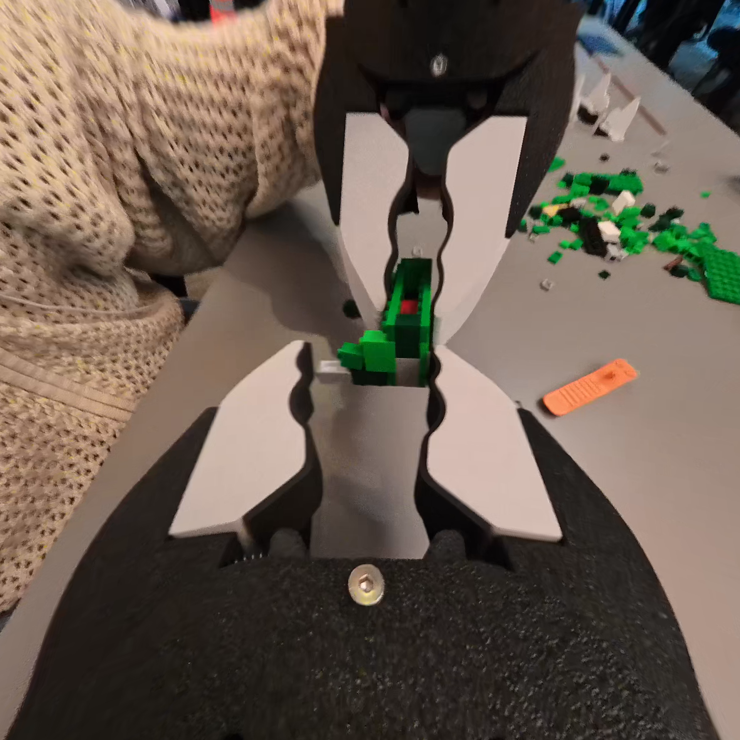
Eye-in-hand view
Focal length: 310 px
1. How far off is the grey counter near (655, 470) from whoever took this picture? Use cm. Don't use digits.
nineteen centimetres
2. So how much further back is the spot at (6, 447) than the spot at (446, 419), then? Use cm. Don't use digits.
nine centimetres
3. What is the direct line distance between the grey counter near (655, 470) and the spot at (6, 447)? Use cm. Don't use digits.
thirty-eight centimetres
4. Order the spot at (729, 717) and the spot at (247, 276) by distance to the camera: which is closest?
the spot at (729, 717)
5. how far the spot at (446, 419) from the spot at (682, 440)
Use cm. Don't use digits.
twenty-one centimetres
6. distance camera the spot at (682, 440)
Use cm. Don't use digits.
twenty centimetres
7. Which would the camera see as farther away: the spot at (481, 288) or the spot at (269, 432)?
the spot at (481, 288)
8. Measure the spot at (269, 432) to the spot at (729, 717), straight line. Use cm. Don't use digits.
twenty-two centimetres
